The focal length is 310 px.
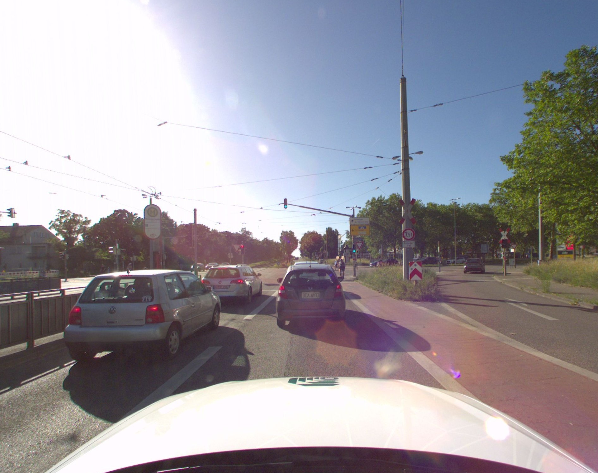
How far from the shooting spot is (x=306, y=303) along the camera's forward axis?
6.85 metres

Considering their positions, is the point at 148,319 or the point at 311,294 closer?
the point at 148,319

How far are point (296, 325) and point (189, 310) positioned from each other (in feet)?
7.96

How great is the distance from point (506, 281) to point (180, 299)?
68.0 feet

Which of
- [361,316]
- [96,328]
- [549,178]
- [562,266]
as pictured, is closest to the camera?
[96,328]

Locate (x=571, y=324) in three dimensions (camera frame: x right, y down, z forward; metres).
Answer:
(6.50, 2.07, 6.96)

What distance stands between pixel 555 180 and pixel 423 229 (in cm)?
5664

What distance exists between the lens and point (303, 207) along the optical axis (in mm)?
28109

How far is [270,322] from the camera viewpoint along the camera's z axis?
7.71m

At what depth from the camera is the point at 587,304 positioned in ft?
32.0

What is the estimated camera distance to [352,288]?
17334 millimetres

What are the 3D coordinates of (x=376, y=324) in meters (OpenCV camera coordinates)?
(1.90, 2.15, 7.33)

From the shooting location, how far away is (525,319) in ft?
24.9

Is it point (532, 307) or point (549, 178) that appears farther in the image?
point (549, 178)

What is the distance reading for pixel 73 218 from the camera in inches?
2642

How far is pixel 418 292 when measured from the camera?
11.9 metres

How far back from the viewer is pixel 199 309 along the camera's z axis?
621 cm

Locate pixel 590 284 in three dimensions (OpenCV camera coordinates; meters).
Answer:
(13.38, 2.18, 13.49)

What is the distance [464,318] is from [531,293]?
823 cm

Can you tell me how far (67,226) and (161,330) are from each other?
2906 inches

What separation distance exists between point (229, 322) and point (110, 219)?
68438 millimetres

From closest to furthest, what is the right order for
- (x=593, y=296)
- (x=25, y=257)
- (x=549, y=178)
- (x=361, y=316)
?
(x=361, y=316), (x=593, y=296), (x=549, y=178), (x=25, y=257)
